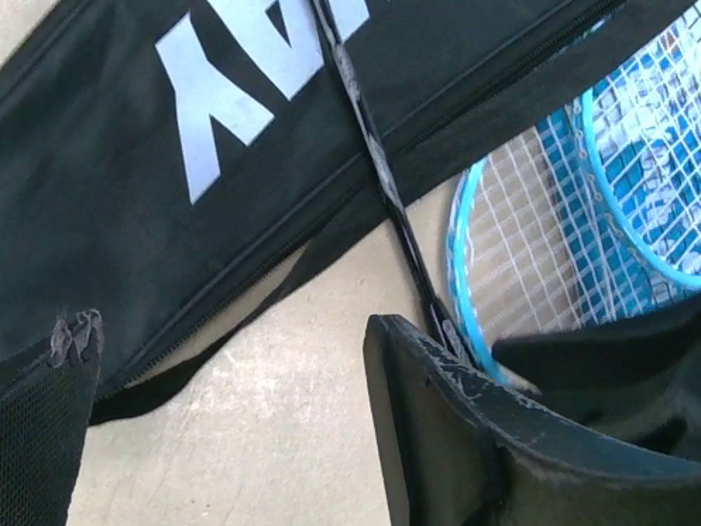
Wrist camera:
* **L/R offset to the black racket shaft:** 5.1 cm right
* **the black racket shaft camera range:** 24.1 cm
